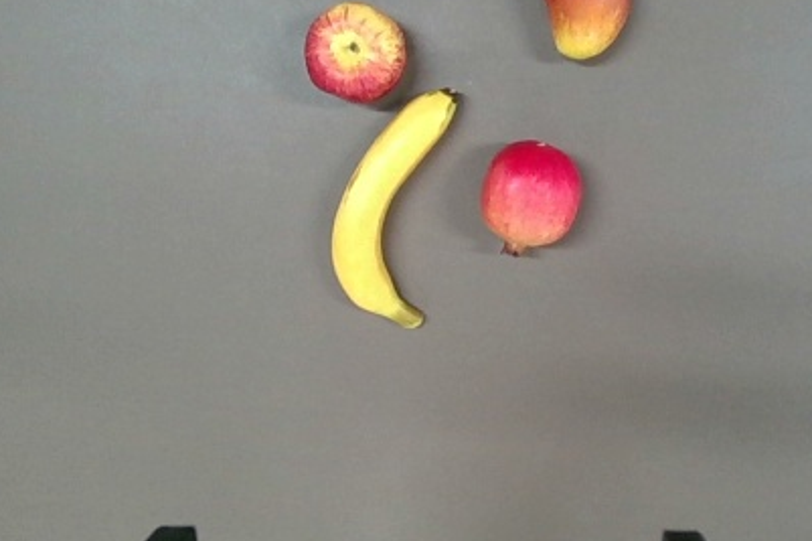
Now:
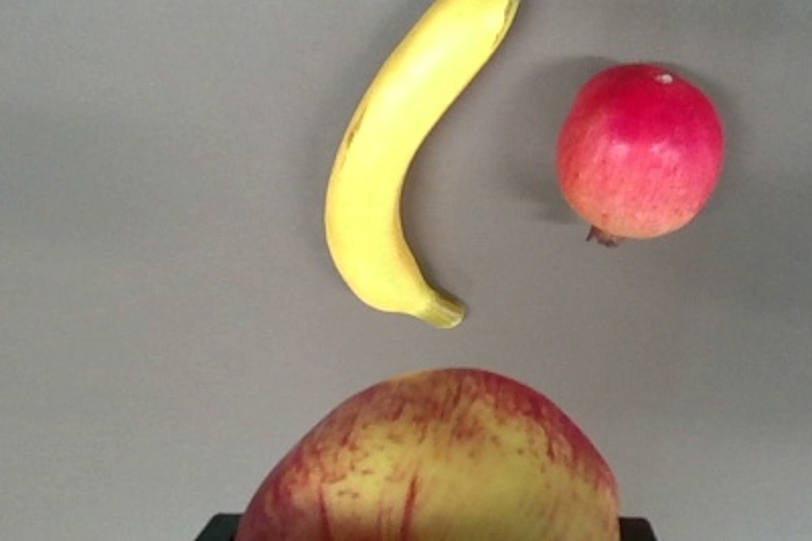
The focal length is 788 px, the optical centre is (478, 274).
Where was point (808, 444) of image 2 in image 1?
[676, 426]
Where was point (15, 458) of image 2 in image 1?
[83, 448]
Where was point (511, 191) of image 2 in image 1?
[454, 231]
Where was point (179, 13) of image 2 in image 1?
[248, 117]
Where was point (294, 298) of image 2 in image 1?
[305, 311]
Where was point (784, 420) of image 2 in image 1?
[656, 405]
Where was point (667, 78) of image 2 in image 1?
[541, 144]
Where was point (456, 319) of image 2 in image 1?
[417, 321]
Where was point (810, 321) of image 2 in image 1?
[663, 324]
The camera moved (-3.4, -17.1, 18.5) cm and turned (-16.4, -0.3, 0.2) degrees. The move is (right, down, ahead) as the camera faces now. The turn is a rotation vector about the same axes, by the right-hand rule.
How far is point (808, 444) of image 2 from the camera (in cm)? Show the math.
Match in image 1: (676, 426)
Lens distortion: small
Corrected for the turn = (676, 426) rotated by (16.4, 0.3, -0.2) degrees = (678, 198)
Disparity in y = 198 - 444 = -246 px
Pixels from centre = 198 - 274 = -76 px
Depth = (focal length * move down - pixels from centre * move ahead) / disparity = (788 * (-17.1) - (-76) * 18.5) / (-246) = (-13474.8 - (-1406)) / (-246) = -12068.8 / (-246) = 49.1 cm
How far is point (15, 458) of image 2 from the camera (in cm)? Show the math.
Match in image 1: (83, 448)
Lens distortion: small
Corrected for the turn = (83, 448) rotated by (16.4, 0.3, -0.2) degrees = (97, 221)
Disparity in y = 221 - 458 = -237 px
Pixels from centre = 221 - 274 = -53 px
Depth = (focal length * move down - pixels from centre * move ahead) / disparity = (788 * (-17.1) - (-53) * 18.5) / (-237) = (-13474.8 - (-980.5)) / (-237) = -12494.3 / (-237) = 52.7 cm
